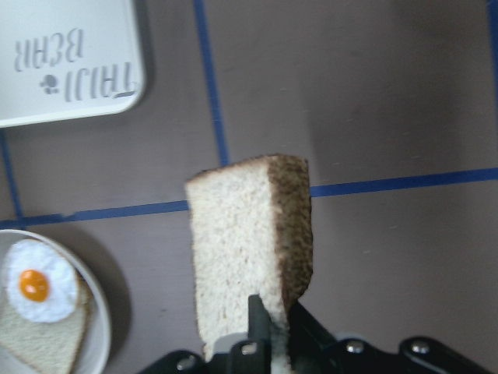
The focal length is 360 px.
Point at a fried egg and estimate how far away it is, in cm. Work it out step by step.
Location: (40, 280)
Edges: (40, 241), (40, 322)
Apparent size = 322 - 241 = 81 px
Actual size ≈ 8.7 cm
Depth = focal length · actual size / apparent size = 360 · 8.7 / 81 = 38.7 cm
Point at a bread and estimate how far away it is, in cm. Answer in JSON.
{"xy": [250, 206], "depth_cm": 15.4}
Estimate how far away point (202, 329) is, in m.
0.189
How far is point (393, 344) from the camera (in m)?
0.330
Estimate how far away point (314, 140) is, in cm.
31.6
